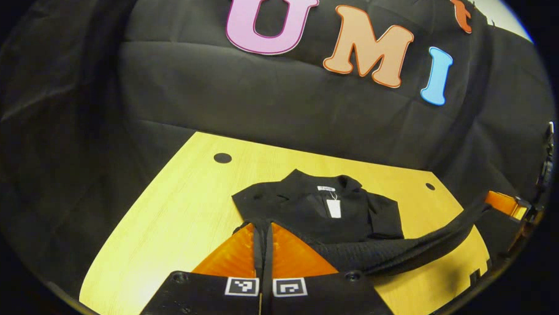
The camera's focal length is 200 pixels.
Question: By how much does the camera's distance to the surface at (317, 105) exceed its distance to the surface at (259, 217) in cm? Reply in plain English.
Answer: Around 28.8 centimeters deeper.

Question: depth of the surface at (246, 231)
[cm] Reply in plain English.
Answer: About 12.9 centimeters from the camera.

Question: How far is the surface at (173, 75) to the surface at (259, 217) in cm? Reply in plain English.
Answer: About 59.6 centimeters.

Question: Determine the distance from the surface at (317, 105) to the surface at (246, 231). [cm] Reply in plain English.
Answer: About 59.0 centimeters apart.

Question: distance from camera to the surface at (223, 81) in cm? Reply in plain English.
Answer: Maybe 57.9 centimeters.

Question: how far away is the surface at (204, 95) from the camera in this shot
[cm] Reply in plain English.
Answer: Somewhere near 60.1 centimeters.

